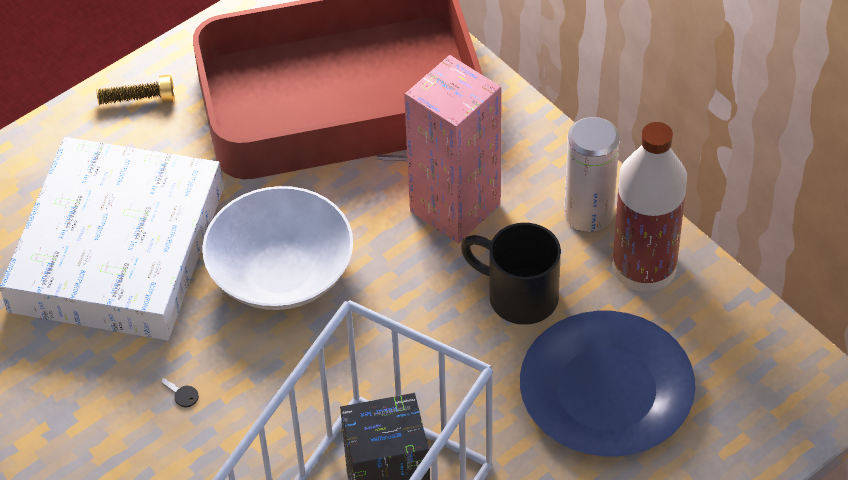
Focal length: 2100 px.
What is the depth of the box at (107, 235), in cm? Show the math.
Real span ≈ 18.3 cm
Endpoints: (27, 222), (199, 252)
Span in the image = √((199 − 27)² + (252 − 222)²) = 175 px
Depth = focal length × real span / span in the image = 2100 × 18.3 / 175 = 219.6 cm
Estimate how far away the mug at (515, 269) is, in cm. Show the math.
Real span ≈ 10.3 cm
Endpoints: (504, 227), (531, 323)
Span in the image = √((531 − 504)² + (323 − 227)²) = 100 px
Depth = focal length × real span / span in the image = 2100 × 10.3 / 100 = 216.3 cm
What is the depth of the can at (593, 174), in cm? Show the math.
Real span ≈ 5.3 cm
Endpoints: (566, 173), (616, 175)
Span in the image = √((616 − 566)² + (175 − 173)²) = 50 px
Depth = focal length × real span / span in the image = 2100 × 5.3 / 50 = 222.6 cm
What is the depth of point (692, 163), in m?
2.550
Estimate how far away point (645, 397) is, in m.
2.109
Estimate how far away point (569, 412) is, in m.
2.100
